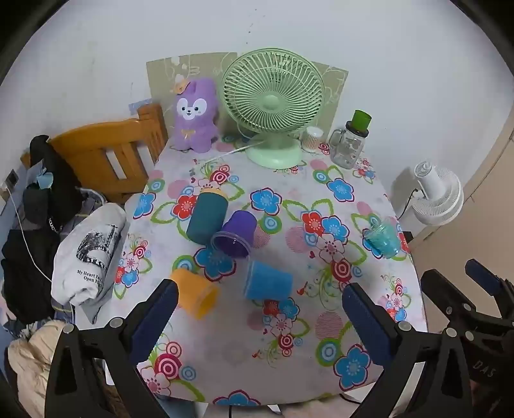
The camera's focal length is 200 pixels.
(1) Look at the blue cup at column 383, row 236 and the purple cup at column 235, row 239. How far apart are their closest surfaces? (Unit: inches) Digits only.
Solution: 10.3
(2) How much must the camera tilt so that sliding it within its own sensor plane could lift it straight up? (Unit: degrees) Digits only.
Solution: 52
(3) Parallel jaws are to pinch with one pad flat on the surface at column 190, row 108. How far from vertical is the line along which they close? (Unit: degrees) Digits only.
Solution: 55
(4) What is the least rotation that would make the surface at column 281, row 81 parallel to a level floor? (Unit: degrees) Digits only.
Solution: 84
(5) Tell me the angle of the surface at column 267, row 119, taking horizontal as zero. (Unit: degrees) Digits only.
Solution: 75
